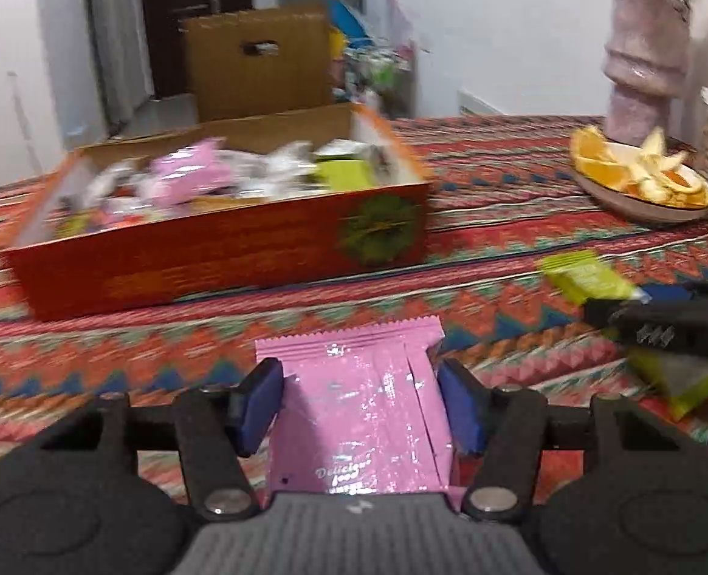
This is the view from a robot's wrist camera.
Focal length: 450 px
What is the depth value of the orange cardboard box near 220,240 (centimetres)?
Maybe 29.1 centimetres.
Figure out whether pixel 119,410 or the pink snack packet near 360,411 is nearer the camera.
Should be pixel 119,410.
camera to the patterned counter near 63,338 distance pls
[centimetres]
About 28.4 centimetres from the camera.
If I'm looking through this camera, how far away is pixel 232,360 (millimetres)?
The depth is 270 millimetres.
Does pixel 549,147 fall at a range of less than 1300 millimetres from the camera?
yes
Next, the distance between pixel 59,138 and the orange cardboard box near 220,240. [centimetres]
Straight line: 271.1 centimetres.
